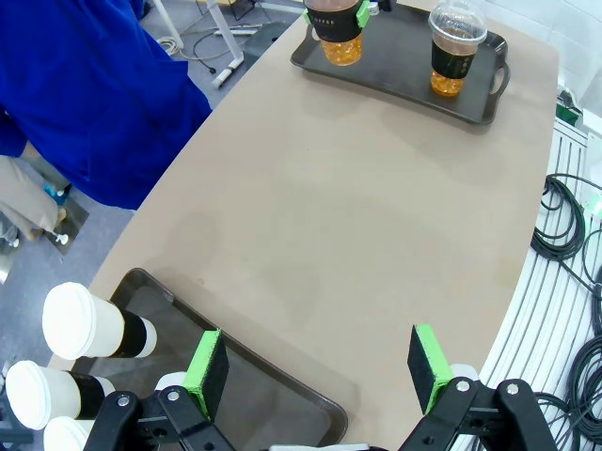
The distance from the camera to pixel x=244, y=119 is 0.591 m.
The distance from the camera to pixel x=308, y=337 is 0.436 m.
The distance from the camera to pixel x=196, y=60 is 2.098 m.
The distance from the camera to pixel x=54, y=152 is 0.543 m.
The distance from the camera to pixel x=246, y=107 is 0.602 m.
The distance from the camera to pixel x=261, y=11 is 2.186 m.
